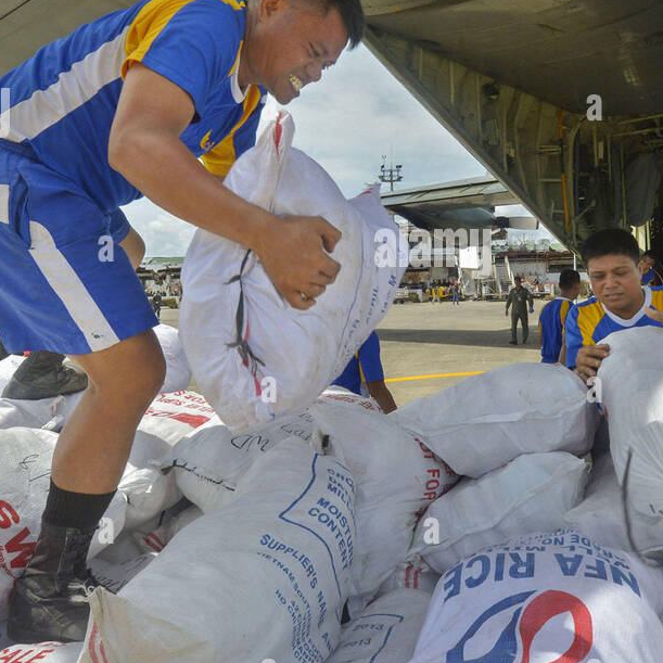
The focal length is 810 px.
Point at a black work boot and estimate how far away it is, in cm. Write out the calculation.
Pixel: (52, 588)
Endpoints: (36, 642), (72, 527)
Apparent size = sqrt((72 - 36)**2 + (642 - 527)**2) = 121 px
Physical size ~ 22.2 cm
Depth = focal length * physical size / apparent size = 810 * 22.2 / 121 = 148.6 cm
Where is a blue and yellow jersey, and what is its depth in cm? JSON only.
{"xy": [94, 75], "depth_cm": 155.5}
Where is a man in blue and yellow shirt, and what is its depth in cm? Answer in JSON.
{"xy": [75, 225], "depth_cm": 153.4}
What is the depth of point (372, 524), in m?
1.877
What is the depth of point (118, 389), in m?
1.529
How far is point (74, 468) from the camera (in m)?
1.526
